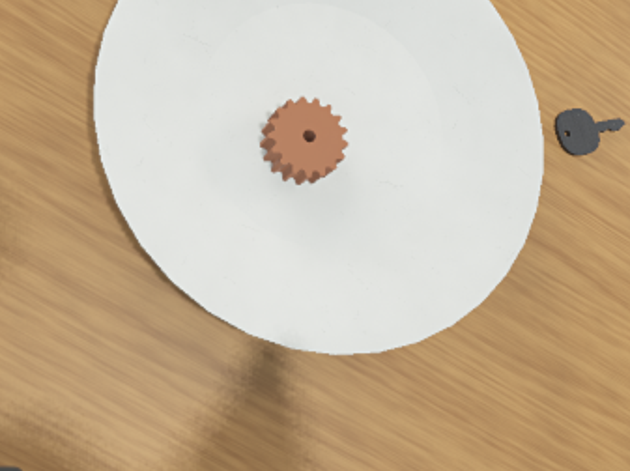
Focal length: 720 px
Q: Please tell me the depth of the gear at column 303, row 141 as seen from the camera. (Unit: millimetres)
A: The camera sees the gear at column 303, row 141 at a depth of 340 mm.
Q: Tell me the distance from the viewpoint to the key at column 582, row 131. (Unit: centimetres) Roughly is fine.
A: The range from the camera to the key at column 582, row 131 is 42 cm.
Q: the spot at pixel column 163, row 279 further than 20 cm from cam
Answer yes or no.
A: yes
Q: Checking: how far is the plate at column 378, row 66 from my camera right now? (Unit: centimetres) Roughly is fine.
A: The depth of the plate at column 378, row 66 is 38 cm.
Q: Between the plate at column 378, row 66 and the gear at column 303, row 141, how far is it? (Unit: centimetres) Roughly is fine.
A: The segment joining the gear at column 303, row 141 and the plate at column 378, row 66 has a length of 7 cm.
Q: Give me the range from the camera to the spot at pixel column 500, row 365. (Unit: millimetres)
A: From the viewpoint of this photo, the spot at pixel column 500, row 365 is 378 mm away.
